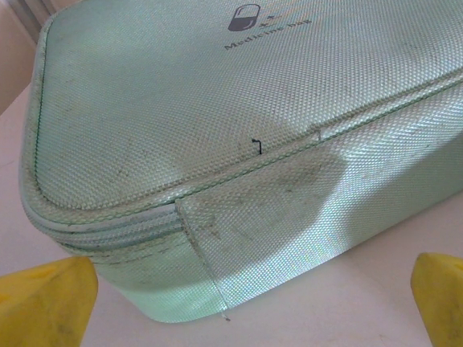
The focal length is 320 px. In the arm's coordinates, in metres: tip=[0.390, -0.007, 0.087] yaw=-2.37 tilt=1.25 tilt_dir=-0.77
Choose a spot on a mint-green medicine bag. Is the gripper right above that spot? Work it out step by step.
Mint-green medicine bag: pixel (231, 106)
Spot straight below the gripper: (272, 343)
Offset right in the image ≈ -0.006 m
Offset up in the image ≈ 0.061 m
Image right, in the arm's axes = (cos(yaw), sin(yaw)) = (cos(-2.37), sin(-2.37)) = (-0.717, -0.697)
Image up, in the arm's axes = (-sin(yaw), cos(yaw)) = (0.697, -0.717)
Move = offset right * image right + offset up * image up = -0.006 * (-0.717, -0.697) + 0.061 * (0.697, -0.717) = (0.047, -0.040) m
Goal = tip + move = (0.390, -0.007) + (0.047, -0.040) = (0.437, -0.047) m
Distance to move = sqrt(0.047^2 + (-0.040)^2) = 0.062 m
Lined up (within 0.02 m)? 0.062 >= 0.02, so no
